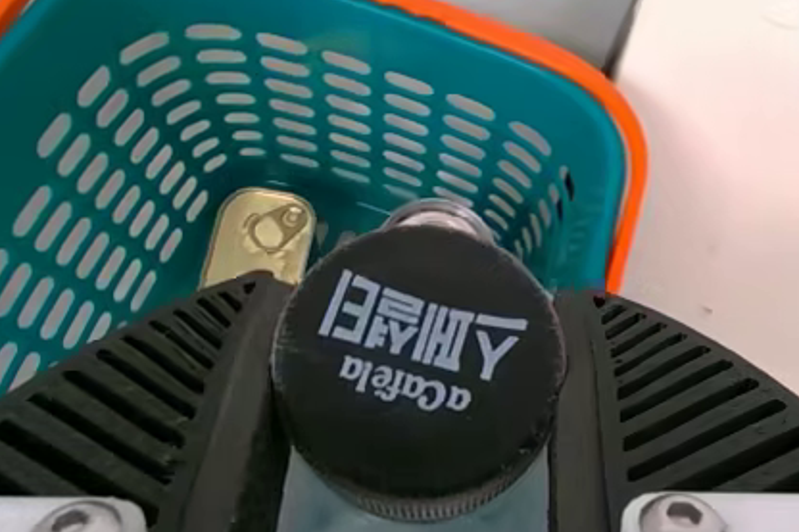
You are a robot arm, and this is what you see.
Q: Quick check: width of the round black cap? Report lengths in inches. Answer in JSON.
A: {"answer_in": 1.5}
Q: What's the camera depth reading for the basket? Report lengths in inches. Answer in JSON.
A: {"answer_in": 15.1}
